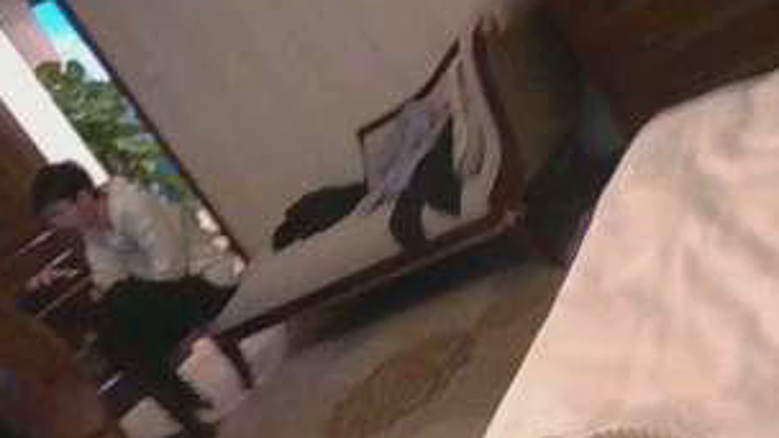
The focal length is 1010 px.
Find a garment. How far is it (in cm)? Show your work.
Location: (152, 242)
Opposite edges: (85, 235), (203, 230)
Apparent size = √((203 − 85)² + (235 − 230)²) = 118 px
Physical size ≈ 44.2 cm
Distance = focal length × physical size / apparent size = 1010 × 44.2 / 118 = 378.3 cm
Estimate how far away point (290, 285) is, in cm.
393.8
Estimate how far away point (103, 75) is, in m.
4.718
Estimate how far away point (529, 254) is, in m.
3.727
